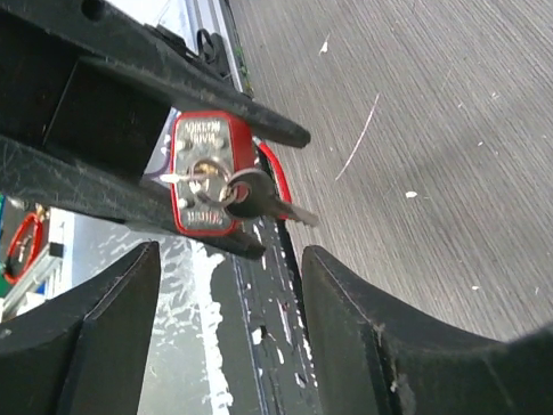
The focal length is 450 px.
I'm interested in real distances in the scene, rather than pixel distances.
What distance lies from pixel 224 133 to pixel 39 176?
0.07 m

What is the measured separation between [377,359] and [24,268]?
3.666ft

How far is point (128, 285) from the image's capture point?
10.2cm

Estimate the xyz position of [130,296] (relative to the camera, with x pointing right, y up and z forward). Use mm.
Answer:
(-35, -21, 105)

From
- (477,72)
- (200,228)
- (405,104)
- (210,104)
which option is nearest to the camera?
(200,228)

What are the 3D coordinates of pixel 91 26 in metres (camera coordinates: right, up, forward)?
(-0.058, 0.057, 0.135)

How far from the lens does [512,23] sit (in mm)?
313

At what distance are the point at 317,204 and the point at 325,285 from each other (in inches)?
11.30

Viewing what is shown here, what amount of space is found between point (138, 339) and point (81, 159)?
76 mm

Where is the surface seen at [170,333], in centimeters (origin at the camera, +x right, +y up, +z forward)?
(-11.9, -14.1, 49.6)

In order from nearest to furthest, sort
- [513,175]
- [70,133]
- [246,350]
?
[70,133] < [513,175] < [246,350]

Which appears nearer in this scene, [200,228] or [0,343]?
[0,343]

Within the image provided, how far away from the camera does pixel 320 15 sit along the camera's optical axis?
0.46 m

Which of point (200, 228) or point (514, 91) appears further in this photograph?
point (514, 91)

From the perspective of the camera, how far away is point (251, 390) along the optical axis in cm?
39.0

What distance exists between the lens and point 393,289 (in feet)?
1.07

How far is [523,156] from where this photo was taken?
0.29 m

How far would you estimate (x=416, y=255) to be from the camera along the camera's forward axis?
319mm

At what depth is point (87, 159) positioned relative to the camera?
16.7cm

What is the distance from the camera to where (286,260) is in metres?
0.41

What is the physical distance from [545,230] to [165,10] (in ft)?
2.29

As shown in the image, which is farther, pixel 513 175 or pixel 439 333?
pixel 513 175
